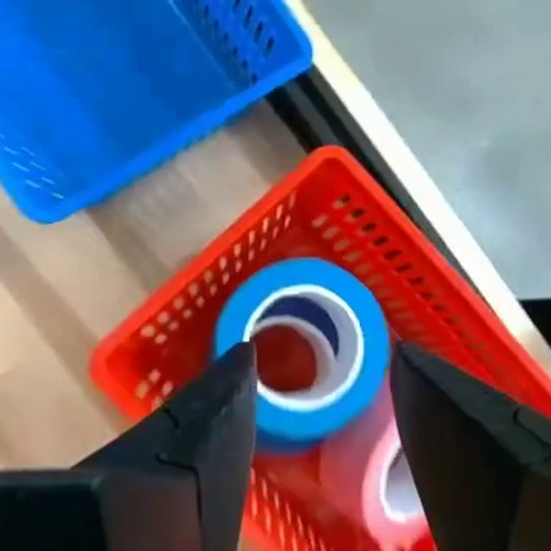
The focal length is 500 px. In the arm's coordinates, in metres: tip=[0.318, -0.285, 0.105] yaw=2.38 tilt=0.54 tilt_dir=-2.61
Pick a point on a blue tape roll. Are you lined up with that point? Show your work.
Blue tape roll: at (302, 352)
Spot straight below the gripper: (272, 357)
Offset right in the image ≈ 0.012 m
Offset up in the image ≈ 0.002 m
Image right, in the arm's axes = (cos(yaw), sin(yaw)) = (cos(2.38), sin(2.38)) = (-0.724, 0.690)
Image up, in the arm's axes = (-sin(yaw), cos(yaw)) = (-0.690, -0.724)
Move = offset right · image right + offset up · image up = 0.012 · (-0.724, 0.690) + 0.002 · (-0.690, -0.724) = (-0.010, 0.007) m
Target = tip + move = (0.318, -0.285) + (-0.010, 0.007) = (0.308, -0.278) m
Length of the move = √((-0.010)² + 0.007²) = 0.012 m
Lined up (within 0.02 m)? 0.012 < 0.02, so yes
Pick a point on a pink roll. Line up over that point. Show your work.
Pink roll: at (374, 469)
Spot straight below the gripper: (272, 357)
Offset right in the image ≈ 0.030 m
Offset up in the image ≈ -0.037 m
Image right, in the arm's axes = (cos(yaw), sin(yaw)) = (cos(2.38), sin(2.38)) = (-0.724, 0.690)
Image up, in the arm's axes = (-sin(yaw), cos(yaw)) = (-0.690, -0.724)
Move = offset right · image right + offset up · image up = 0.030 · (-0.724, 0.690) + (-0.037) · (-0.690, -0.724) = (0.004, 0.047) m
Target = tip + move = (0.318, -0.285) + (0.004, 0.047) = (0.322, -0.238) m
Length of the move = √(0.004² + 0.047²) = 0.047 m
Lined up to begin with (within 0.02 m)? 0.047 ≥ 0.02, so no
